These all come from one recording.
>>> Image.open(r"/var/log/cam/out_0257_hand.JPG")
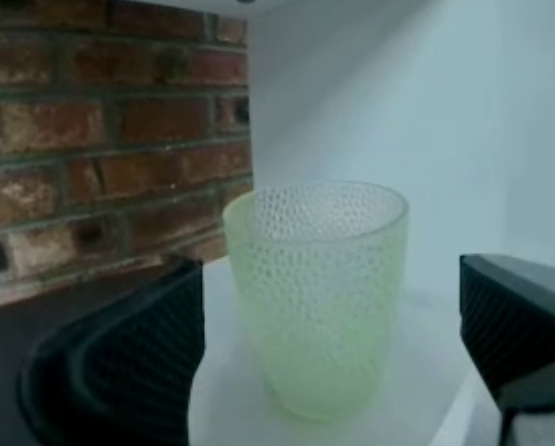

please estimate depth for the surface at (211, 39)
It's roughly 32.2 centimeters from the lens.

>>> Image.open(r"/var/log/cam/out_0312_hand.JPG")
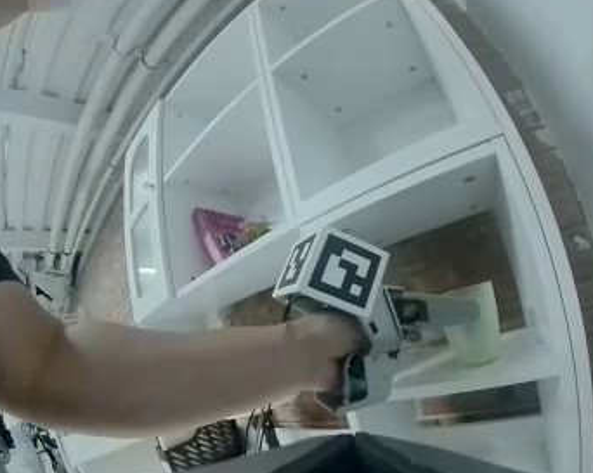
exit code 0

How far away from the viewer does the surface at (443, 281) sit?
51.0 centimeters or so.

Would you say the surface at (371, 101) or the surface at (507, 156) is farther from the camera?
The surface at (371, 101), by depth.

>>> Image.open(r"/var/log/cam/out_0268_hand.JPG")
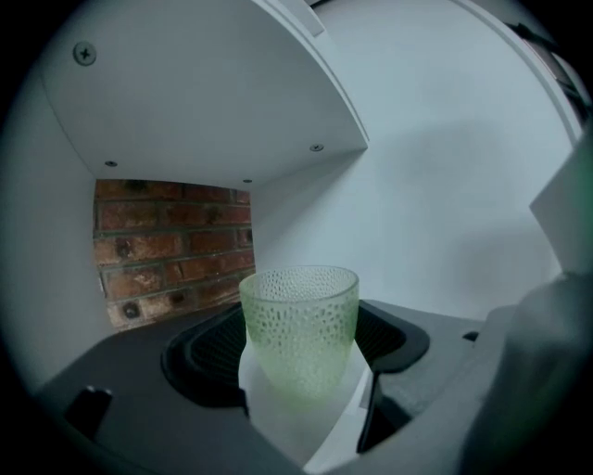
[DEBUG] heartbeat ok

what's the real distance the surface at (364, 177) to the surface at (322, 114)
8.1 centimeters

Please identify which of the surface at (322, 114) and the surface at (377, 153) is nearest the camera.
Looks like the surface at (322, 114).

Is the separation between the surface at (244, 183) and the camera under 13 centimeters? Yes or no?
No

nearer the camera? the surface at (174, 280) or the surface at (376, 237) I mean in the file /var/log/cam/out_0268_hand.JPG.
Should be the surface at (376, 237).

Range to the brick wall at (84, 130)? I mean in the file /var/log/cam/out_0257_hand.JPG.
The depth is 27.0 centimeters.

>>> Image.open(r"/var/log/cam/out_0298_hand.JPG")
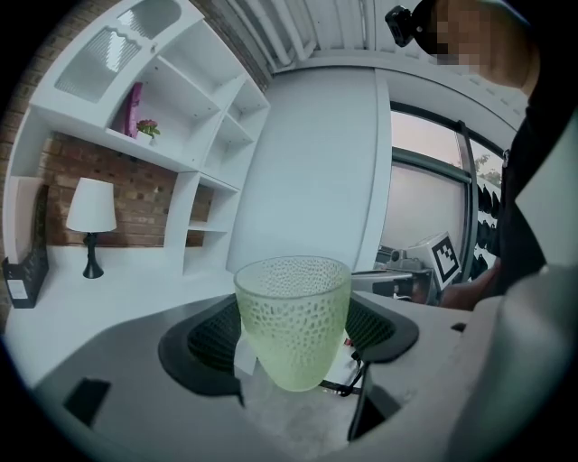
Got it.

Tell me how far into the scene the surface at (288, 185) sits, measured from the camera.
83.6 centimeters from the camera.

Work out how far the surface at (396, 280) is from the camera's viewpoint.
About 14.0 centimeters from the camera.

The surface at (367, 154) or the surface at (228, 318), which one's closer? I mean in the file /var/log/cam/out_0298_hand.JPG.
The closer one is the surface at (228, 318).

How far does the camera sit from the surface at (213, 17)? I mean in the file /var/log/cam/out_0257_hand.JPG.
Roughly 31.4 centimeters.

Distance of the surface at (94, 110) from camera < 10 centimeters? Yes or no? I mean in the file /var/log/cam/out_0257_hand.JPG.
No

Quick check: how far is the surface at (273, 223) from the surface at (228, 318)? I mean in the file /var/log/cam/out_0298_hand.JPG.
Just about 79.5 centimeters.

